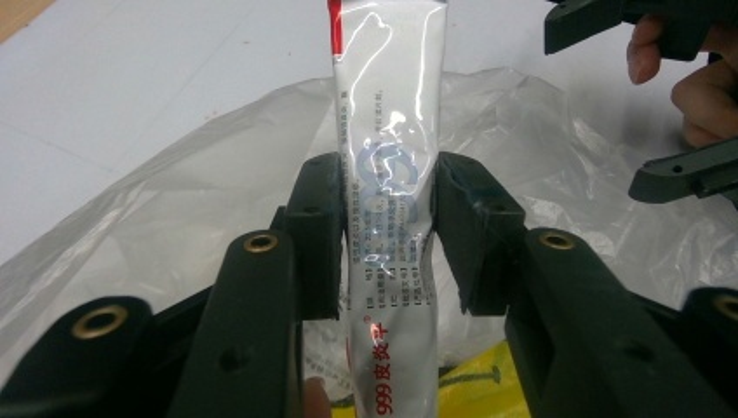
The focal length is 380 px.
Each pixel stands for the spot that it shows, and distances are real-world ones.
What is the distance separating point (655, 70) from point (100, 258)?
0.313 m

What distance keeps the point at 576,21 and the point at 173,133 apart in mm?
249

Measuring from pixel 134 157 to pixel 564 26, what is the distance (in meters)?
0.265

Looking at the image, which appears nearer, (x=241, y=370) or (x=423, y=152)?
(x=241, y=370)

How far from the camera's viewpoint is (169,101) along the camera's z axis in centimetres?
26.3

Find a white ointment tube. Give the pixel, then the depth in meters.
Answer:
(389, 157), 0.099 meters

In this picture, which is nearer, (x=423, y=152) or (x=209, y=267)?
(x=423, y=152)

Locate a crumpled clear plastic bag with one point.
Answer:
[174,209]

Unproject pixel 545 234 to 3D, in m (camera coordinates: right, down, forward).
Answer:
(0.037, 0.005, 0.078)

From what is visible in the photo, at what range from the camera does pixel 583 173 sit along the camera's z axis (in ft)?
0.777

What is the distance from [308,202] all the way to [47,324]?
0.670 feet

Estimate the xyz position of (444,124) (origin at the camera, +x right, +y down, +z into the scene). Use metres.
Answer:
(0.050, -0.057, 0.252)

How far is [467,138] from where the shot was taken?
0.247m

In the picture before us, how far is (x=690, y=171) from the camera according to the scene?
135mm

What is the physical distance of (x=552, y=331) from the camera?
62mm

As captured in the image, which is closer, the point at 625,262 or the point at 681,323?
the point at 681,323

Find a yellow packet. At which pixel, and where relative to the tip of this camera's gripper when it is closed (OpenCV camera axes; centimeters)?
(479, 384), offset (4.1, 7.7, 4.8)

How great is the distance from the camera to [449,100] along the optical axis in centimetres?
25.9

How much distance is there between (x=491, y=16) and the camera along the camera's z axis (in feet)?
0.963

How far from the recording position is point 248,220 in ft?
0.735
